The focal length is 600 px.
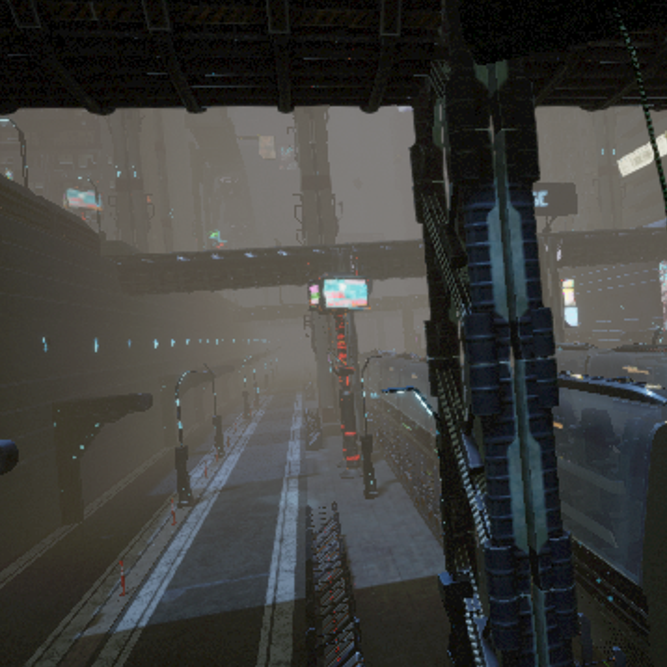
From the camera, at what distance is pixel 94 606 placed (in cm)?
1720

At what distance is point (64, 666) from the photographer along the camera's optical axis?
46.1 ft

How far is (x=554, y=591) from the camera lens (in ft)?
24.2

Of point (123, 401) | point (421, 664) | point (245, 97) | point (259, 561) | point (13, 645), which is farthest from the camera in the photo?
point (123, 401)

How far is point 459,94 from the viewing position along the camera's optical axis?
7.38 metres

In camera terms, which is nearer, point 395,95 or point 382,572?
point 395,95

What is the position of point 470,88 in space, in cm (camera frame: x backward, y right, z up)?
(-738, 177, 312)

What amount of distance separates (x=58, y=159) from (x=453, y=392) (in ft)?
253

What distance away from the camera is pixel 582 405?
2489cm

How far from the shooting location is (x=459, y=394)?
9965 mm

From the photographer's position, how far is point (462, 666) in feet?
30.4

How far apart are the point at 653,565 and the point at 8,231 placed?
23396mm

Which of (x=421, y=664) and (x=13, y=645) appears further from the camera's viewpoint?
(x=13, y=645)

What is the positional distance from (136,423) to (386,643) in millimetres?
27952

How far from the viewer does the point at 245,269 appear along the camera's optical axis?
3670 cm

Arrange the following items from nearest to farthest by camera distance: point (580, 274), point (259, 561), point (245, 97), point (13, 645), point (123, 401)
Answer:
point (245, 97) → point (13, 645) → point (259, 561) → point (123, 401) → point (580, 274)

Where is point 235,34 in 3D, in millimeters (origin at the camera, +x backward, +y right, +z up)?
(-7468, -1113, 3601)

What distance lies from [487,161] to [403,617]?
10.8 metres

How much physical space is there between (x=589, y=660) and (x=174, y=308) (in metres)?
46.3

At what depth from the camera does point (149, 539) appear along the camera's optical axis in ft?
74.4

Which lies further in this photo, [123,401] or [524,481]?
[123,401]

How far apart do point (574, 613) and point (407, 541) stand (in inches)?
457

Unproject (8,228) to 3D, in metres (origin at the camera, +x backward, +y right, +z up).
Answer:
(-23.76, -11.37, 3.79)
